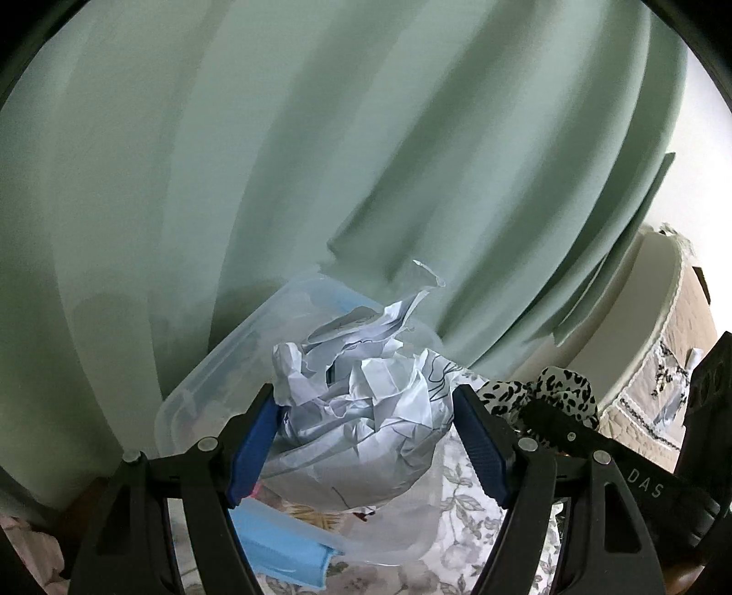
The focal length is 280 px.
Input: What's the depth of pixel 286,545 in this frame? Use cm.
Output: about 13 centimeters
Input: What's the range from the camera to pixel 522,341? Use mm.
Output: about 552 millimeters
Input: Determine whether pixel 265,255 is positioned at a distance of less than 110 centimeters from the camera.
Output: yes
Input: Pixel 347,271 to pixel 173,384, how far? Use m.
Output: about 0.40 meters
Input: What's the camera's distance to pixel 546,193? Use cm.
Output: about 39 centimeters
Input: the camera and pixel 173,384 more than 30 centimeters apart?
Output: yes
